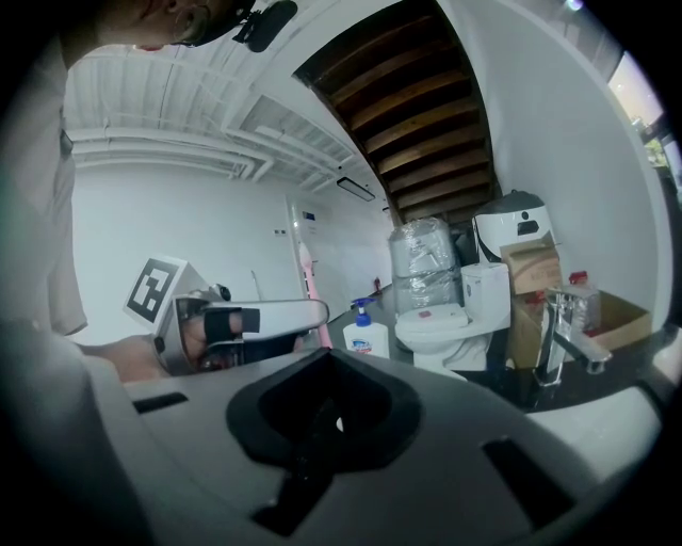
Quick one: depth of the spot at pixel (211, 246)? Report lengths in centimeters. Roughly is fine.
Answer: The z-distance from the camera to the spot at pixel (211, 246) is 147 centimetres.
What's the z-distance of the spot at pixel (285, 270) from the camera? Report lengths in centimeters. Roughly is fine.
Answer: The camera is separated from the spot at pixel (285, 270) by 212 centimetres.
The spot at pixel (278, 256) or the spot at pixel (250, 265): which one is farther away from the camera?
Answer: Of the spot at pixel (278, 256) and the spot at pixel (250, 265), the one farther from the camera is the spot at pixel (278, 256).
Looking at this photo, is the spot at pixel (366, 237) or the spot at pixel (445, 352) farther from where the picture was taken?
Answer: Looking at the spot at pixel (366, 237) and the spot at pixel (445, 352), the one further back is the spot at pixel (366, 237).
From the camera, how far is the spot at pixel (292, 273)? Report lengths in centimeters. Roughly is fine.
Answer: The depth of the spot at pixel (292, 273) is 221 centimetres.
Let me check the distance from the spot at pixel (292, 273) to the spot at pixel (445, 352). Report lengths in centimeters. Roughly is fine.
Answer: A string stretched from the spot at pixel (292, 273) to the spot at pixel (445, 352) would measure 195 centimetres.
